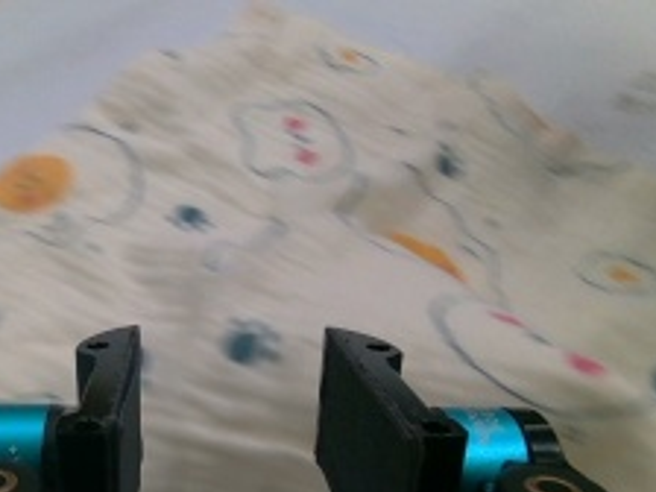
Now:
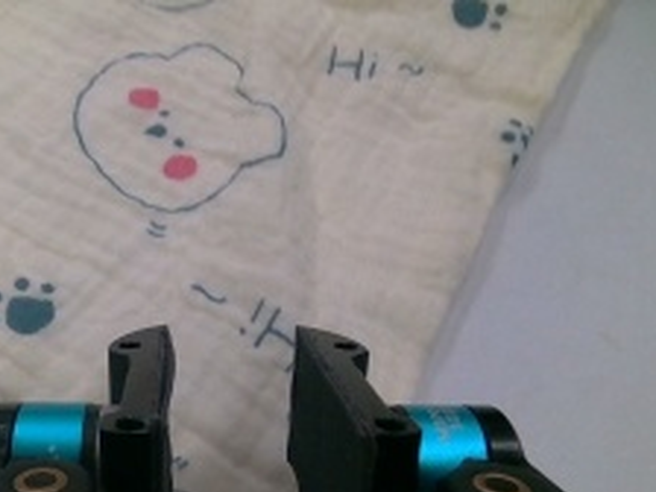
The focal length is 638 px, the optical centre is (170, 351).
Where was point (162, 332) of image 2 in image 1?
on the gripper
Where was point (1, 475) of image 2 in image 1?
on the gripper
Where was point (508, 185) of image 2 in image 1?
out of view
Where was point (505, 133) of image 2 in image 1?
out of view
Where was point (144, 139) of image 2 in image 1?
out of view
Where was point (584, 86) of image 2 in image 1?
out of view
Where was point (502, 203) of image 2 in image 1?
out of view
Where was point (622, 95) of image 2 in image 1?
out of view
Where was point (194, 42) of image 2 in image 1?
out of view
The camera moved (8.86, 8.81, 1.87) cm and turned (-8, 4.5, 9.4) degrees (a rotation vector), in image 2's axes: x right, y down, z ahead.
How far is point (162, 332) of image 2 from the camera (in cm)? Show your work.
Match in image 1: it moves with the camera, so can't triangulate
Depth ≈ 9.9 cm
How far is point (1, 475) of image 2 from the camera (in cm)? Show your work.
Match in image 1: it moves with the camera, so can't triangulate
Depth ≈ 7.0 cm
